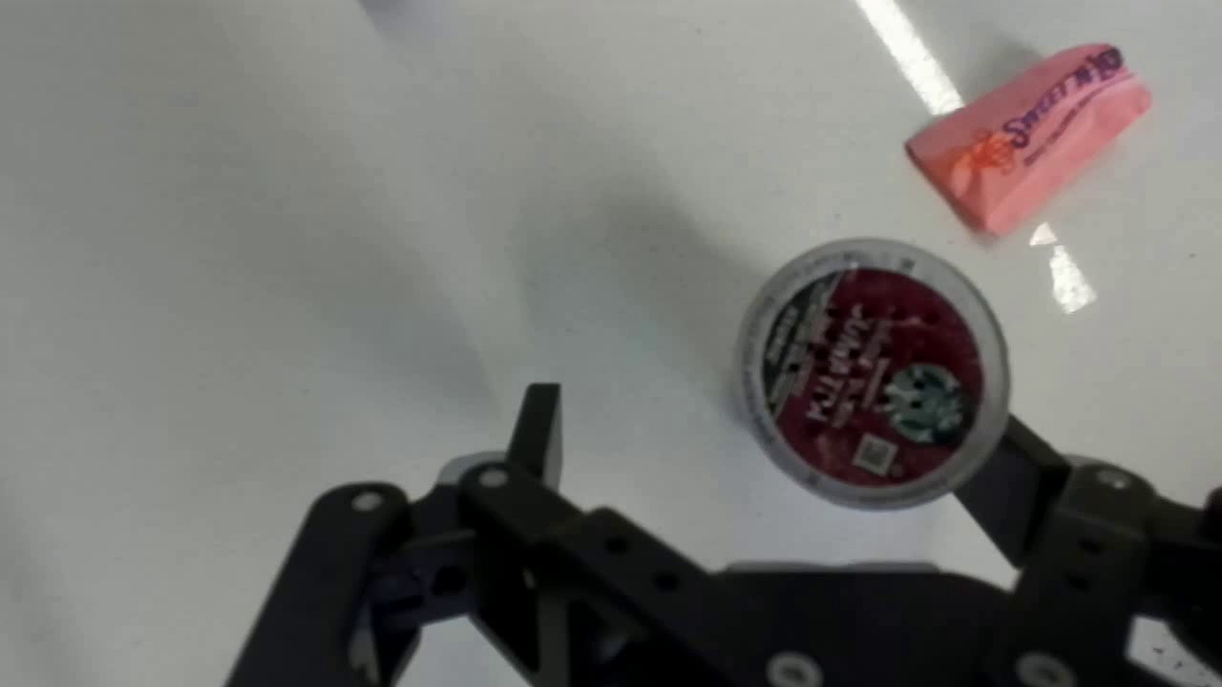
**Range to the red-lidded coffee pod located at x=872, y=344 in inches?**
4.9

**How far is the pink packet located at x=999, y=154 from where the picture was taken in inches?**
6.8

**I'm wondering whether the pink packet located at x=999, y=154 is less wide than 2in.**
Yep.

